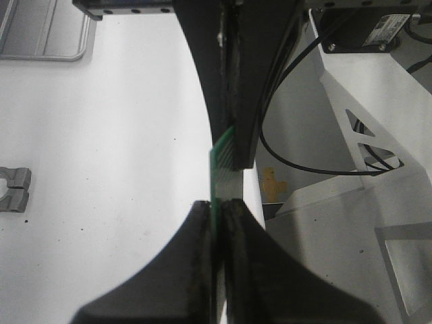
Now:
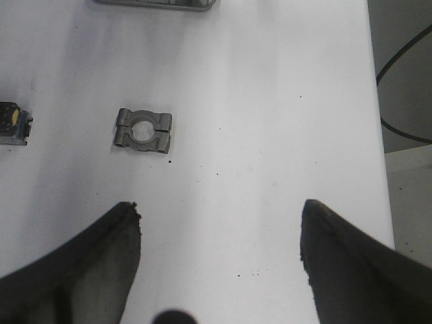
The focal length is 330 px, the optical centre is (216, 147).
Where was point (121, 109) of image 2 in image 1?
out of view
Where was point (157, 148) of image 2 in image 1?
[9, 207]
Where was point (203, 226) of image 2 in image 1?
[62, 292]
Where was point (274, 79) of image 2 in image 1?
[147, 124]
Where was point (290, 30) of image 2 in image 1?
[164, 76]
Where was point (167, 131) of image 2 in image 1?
[22, 188]
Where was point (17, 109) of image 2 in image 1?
out of view
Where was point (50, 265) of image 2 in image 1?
on the gripper
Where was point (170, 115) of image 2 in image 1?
[27, 169]
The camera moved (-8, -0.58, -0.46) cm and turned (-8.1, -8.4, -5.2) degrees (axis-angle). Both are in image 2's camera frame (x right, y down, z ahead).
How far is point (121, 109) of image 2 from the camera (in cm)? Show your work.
In image 1: out of view, so can't triangulate
Depth by eye ≈ 33.4 cm
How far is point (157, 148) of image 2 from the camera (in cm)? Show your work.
In image 1: (9, 207)
Lens distortion: small
With the camera's turn undone = (9, 207) rotated by (8.1, 8.4, 5.2) degrees = (71, 142)
Disparity in x = 71 − 157 = -86 px
Pixels from centre = 71 − 216 = -145 px
Depth = (focal length × move right − pixels from centre × move ahead) ÷ disparity = (330 × (-8) − (-145) × (-0.46)) ÷ (-86) = (-2640 − 66.7) ÷ (-86) = -2706.7 ÷ (-86) = 31.5 cm
